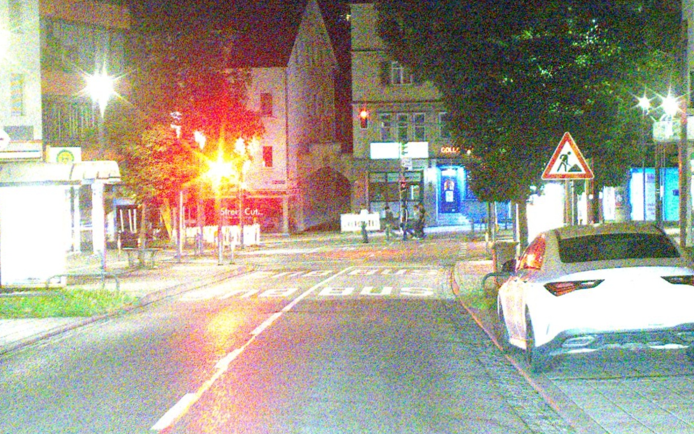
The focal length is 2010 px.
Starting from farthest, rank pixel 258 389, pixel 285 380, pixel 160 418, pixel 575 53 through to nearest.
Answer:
1. pixel 575 53
2. pixel 285 380
3. pixel 258 389
4. pixel 160 418

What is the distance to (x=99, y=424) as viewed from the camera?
15476 mm

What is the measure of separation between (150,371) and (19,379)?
137cm

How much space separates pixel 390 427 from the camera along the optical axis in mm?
15518

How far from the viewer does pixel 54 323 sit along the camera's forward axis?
1261 inches

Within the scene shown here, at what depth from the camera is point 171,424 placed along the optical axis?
1532cm

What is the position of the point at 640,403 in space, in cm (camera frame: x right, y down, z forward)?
(250, 158, 1717)

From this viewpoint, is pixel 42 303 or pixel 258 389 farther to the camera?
pixel 42 303

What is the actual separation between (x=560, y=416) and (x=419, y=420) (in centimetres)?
137

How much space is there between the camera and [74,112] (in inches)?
3127

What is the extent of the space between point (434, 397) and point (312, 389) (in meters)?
1.18

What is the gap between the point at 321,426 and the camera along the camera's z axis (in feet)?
50.2

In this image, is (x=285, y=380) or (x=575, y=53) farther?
(x=575, y=53)

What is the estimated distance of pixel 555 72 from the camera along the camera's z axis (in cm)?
3339

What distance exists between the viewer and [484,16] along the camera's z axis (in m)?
34.1

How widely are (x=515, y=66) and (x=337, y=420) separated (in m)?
18.2

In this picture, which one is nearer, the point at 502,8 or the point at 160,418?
the point at 160,418

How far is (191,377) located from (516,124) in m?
14.4

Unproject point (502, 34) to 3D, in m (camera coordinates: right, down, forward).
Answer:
(2.60, -3.04, 33.93)

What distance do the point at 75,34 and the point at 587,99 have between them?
48.0 metres

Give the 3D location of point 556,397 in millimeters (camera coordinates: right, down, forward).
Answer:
(1902, 1632, 18317)

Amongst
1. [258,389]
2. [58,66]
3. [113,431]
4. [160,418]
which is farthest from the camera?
[58,66]

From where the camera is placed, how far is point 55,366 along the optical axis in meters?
22.7
